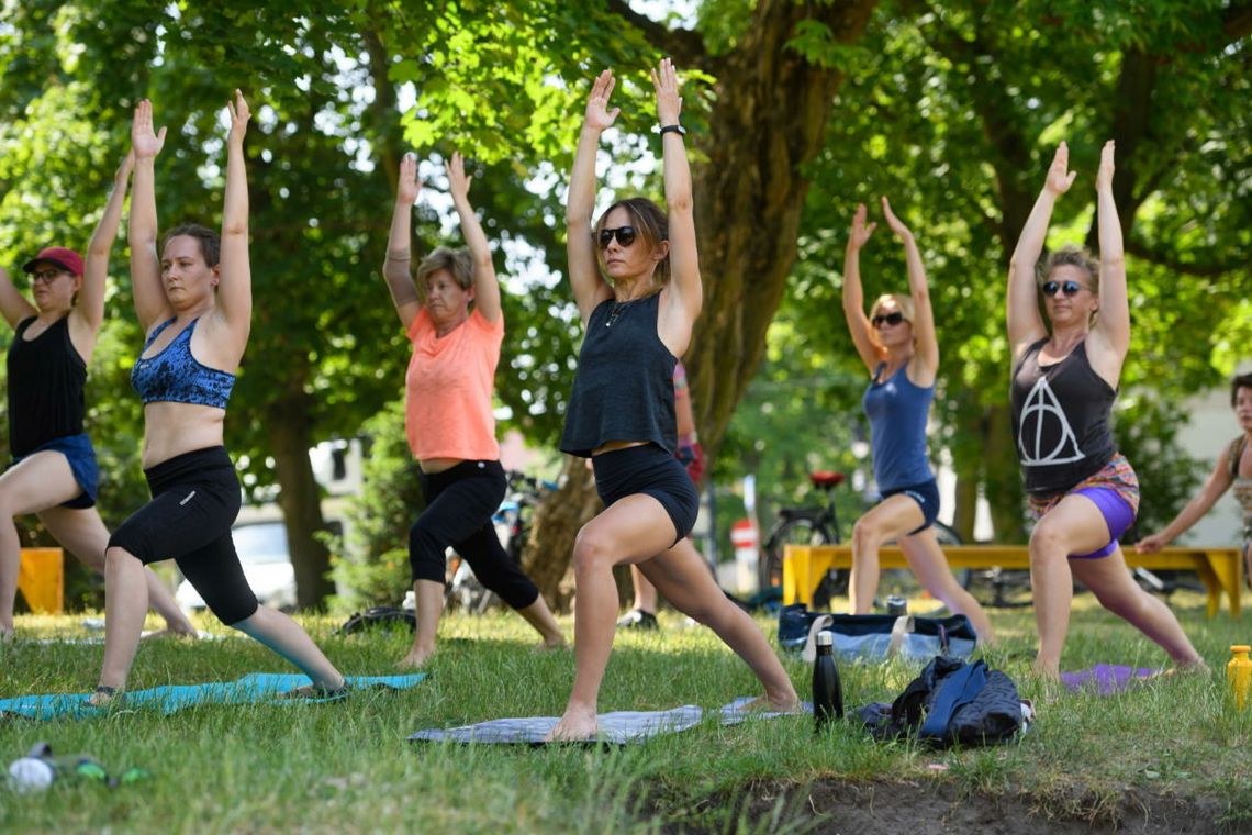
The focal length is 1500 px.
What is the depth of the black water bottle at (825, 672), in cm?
556.6
